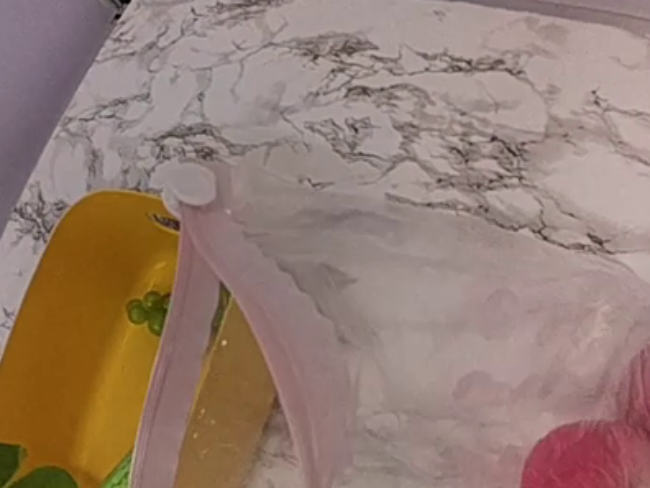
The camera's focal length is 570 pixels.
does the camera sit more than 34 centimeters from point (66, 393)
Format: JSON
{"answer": true}
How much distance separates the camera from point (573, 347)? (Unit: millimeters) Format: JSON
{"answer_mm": 353}
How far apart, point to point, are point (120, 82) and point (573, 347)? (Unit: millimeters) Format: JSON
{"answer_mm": 601}
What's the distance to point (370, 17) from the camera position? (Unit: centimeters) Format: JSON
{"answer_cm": 53.2}
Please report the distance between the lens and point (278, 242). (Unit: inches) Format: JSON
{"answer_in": 19.0}
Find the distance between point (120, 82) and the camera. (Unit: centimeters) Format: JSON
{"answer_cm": 67.3}
